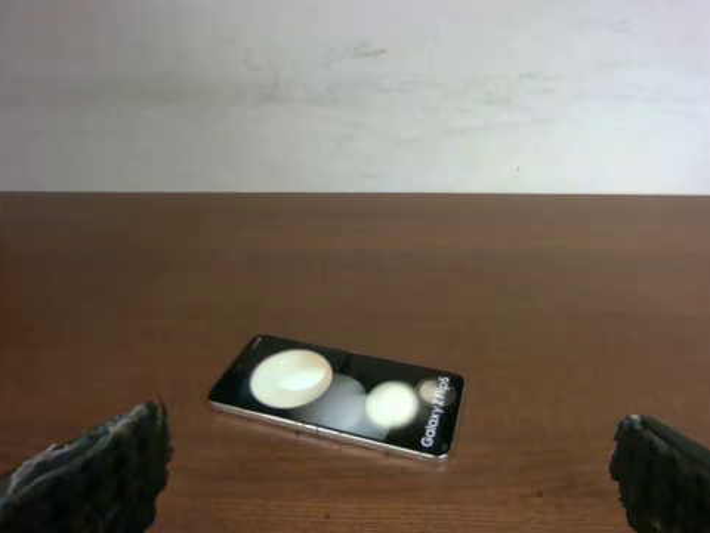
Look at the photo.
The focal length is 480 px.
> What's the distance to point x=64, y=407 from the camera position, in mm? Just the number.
340
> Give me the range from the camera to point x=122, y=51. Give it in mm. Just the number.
561
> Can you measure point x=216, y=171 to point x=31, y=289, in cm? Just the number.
24.5
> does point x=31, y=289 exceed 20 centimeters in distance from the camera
yes
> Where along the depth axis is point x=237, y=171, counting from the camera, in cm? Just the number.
62.6
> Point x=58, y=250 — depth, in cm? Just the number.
53.2
